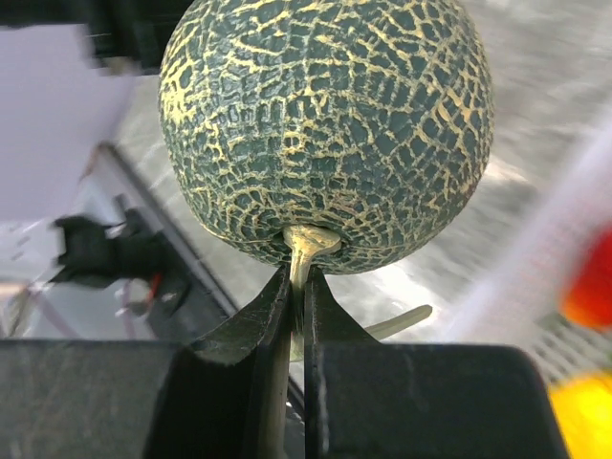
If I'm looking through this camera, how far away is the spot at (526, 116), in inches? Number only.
11.9
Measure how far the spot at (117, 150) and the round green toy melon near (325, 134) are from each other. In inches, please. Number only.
27.8
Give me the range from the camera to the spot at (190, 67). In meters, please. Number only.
0.102
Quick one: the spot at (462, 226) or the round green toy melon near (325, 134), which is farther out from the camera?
spot at (462, 226)
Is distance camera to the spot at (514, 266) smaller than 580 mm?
Yep
